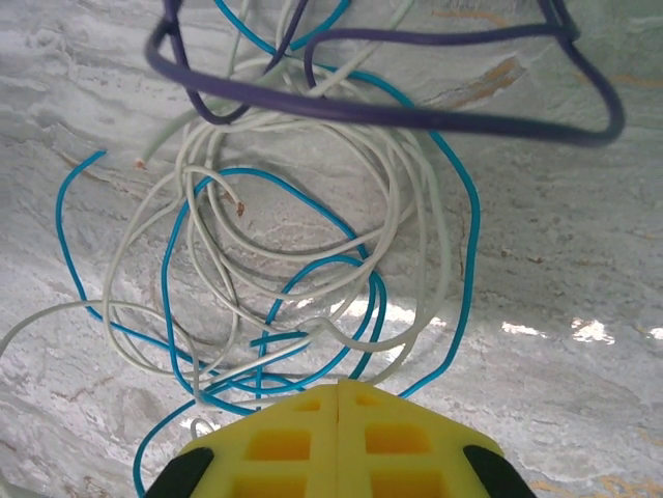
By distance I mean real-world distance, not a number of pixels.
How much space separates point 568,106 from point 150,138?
0.401ft

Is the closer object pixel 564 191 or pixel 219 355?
pixel 564 191

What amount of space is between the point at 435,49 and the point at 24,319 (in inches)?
8.13

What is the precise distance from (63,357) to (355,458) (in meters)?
0.178

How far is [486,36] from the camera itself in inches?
3.69

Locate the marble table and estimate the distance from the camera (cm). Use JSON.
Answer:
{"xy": [539, 239], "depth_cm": 10.2}

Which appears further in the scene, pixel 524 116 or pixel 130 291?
pixel 130 291

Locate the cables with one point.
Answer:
(394, 113)

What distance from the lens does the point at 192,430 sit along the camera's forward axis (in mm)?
167

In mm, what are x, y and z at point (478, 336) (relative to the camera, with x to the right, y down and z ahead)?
(41, 25, 115)

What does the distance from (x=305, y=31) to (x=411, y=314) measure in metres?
0.084

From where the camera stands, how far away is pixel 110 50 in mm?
130

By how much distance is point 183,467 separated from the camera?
59 mm

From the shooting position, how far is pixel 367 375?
0.131 m

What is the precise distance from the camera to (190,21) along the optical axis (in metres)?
0.118

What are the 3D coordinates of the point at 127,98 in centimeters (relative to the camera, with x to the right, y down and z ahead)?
(-6.8, -5.0, 13.2)

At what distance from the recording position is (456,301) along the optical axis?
0.375 ft

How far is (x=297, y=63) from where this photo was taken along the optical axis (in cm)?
11.0

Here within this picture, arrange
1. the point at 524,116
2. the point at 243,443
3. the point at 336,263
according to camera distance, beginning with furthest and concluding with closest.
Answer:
1. the point at 336,263
2. the point at 524,116
3. the point at 243,443
